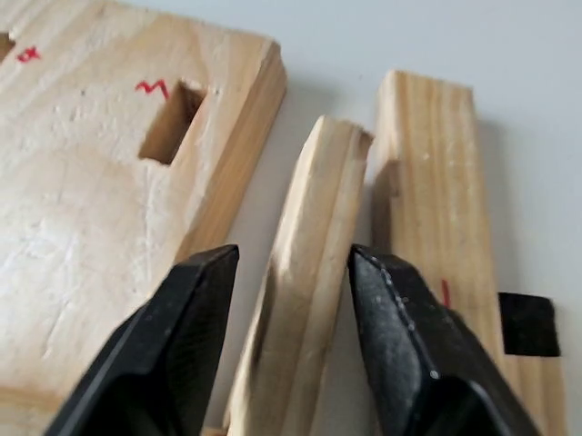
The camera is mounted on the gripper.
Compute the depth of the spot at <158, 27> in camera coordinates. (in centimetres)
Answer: It's 11.6 cm away.
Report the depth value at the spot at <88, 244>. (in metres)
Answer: Around 0.090 m.
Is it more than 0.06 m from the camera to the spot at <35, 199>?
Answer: Yes
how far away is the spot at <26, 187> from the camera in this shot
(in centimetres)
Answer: Roughly 9.5 cm from the viewpoint.
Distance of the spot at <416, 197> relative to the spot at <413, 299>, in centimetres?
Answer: Best guess: 5.0 cm.
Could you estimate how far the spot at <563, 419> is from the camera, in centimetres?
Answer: I'd say 8.9 cm.
